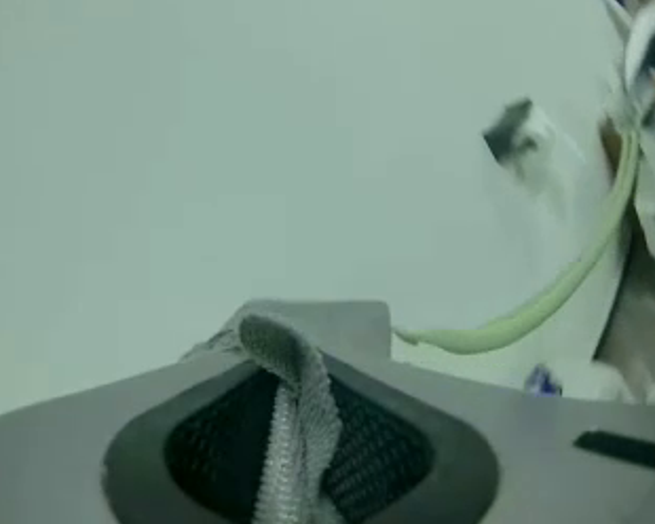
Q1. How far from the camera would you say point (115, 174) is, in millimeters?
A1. It's roughly 424 mm from the lens.

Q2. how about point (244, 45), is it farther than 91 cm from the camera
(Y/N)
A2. N.

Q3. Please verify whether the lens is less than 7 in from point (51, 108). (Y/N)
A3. N.

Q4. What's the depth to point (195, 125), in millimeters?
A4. 476 mm from the camera.

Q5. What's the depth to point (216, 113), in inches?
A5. I'd say 19.3 in.

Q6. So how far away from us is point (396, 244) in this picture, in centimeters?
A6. I'd say 67.4 cm.

